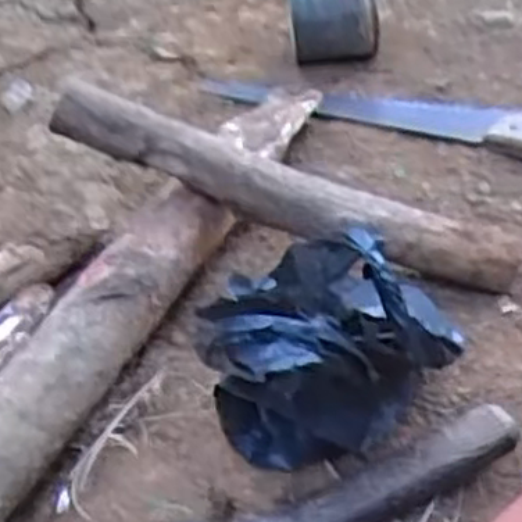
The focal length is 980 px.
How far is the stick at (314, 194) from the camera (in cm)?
77.5
